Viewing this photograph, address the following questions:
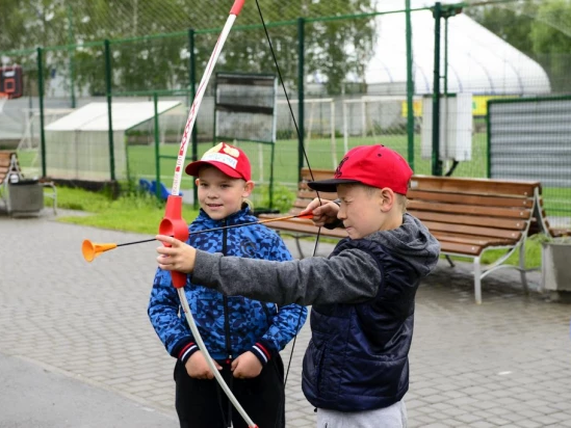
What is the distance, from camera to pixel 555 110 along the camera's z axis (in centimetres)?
1080

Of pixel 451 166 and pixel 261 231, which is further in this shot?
pixel 451 166

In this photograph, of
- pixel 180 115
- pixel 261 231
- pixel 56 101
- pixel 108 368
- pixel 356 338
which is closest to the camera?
pixel 356 338

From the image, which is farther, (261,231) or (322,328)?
(261,231)

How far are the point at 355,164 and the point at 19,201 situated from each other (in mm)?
14205

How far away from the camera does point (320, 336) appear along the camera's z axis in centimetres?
306

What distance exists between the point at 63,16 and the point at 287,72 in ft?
93.5

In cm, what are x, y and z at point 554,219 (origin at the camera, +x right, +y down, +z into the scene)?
(387, 8, 1377)

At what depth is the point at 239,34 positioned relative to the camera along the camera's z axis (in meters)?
21.6

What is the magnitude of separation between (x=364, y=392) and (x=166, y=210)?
2.77 ft

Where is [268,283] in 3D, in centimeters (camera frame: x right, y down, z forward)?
(-5, 20, 276)

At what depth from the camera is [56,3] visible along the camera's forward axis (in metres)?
47.2

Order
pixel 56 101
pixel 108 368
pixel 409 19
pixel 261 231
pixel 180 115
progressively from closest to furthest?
1. pixel 261 231
2. pixel 108 368
3. pixel 409 19
4. pixel 180 115
5. pixel 56 101

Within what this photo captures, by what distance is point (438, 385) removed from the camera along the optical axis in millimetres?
6324

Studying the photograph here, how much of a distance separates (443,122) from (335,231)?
2.23 meters

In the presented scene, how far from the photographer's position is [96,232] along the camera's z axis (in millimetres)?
14477

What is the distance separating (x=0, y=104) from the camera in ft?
74.2

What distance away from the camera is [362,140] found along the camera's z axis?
1946 centimetres

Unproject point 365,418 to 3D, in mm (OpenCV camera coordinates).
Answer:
(255, 652, 3061)

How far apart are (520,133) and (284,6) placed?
11.0 m

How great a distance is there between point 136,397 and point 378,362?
3.46 meters

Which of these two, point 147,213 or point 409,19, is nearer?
point 409,19

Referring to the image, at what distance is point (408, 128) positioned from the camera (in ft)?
39.2
